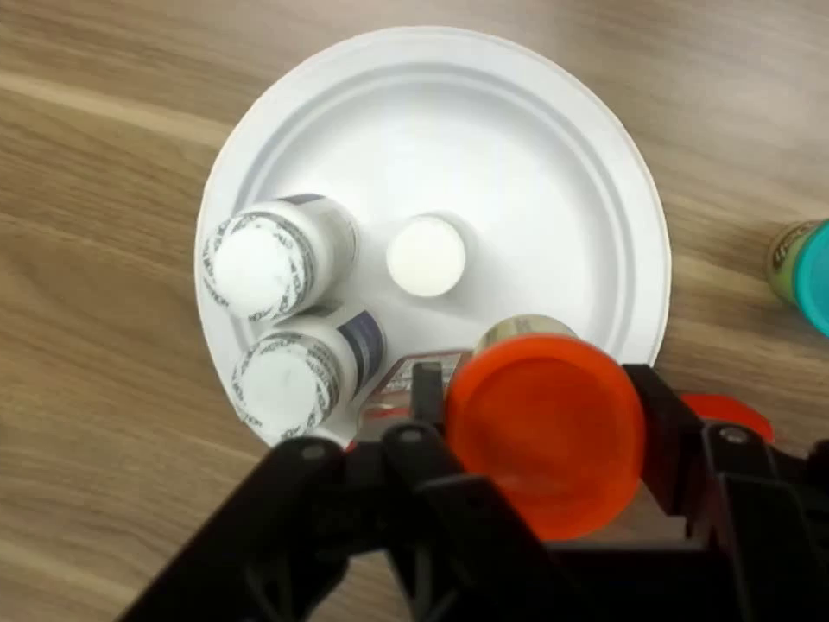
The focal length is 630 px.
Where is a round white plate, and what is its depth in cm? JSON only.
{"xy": [425, 119], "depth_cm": 29.0}
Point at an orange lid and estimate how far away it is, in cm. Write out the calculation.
Pixel: (543, 407)
Edge pixels: (477, 355), (630, 499)
Size in the image = √((630 − 477)² + (499 − 355)²) = 210 px
Actual size ≈ 4.9 cm
Depth = focal length × actual size ÷ size in the image = 630 × 4.9 ÷ 210 = 14.7 cm
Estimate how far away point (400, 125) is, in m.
0.292
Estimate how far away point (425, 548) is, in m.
0.101
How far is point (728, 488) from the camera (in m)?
0.100
